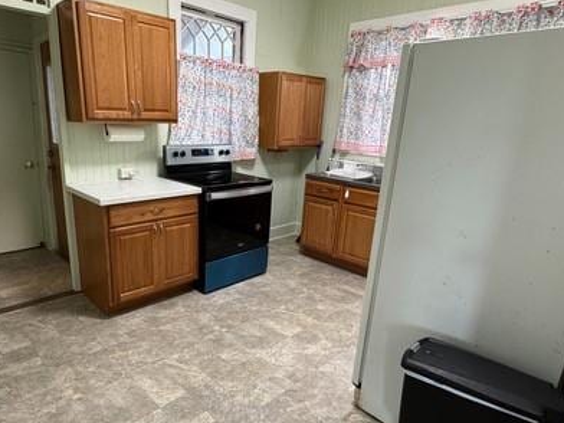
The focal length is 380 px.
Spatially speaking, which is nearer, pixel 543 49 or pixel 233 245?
pixel 543 49

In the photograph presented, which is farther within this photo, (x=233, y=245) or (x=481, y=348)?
(x=233, y=245)

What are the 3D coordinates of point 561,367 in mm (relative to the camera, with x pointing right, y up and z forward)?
(964, -550, 1407)

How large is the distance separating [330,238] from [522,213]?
8.54ft

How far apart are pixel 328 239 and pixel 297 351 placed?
5.56 feet

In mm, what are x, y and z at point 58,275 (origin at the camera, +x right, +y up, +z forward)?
(-2048, -588, 3268)

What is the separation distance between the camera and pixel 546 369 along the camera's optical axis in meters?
1.43

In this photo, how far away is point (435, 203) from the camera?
1.62 metres

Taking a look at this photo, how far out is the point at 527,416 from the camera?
4.02 ft

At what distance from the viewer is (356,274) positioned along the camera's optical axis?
3897 millimetres

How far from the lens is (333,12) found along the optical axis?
4.35 meters

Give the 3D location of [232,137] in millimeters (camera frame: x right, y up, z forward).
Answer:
(-534, 750, 3920)

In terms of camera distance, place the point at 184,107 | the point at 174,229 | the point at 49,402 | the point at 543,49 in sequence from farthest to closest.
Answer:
the point at 184,107 → the point at 174,229 → the point at 49,402 → the point at 543,49

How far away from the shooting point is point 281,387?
2107mm

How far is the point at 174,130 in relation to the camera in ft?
11.1

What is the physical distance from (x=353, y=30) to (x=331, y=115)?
34.8 inches

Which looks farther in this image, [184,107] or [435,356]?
[184,107]

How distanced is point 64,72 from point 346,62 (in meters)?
2.82

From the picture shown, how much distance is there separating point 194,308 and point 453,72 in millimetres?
2302

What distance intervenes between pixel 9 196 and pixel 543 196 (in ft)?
14.0

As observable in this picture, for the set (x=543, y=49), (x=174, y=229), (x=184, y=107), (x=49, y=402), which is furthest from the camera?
(x=184, y=107)

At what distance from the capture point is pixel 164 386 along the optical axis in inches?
79.3

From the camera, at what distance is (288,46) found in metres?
4.40
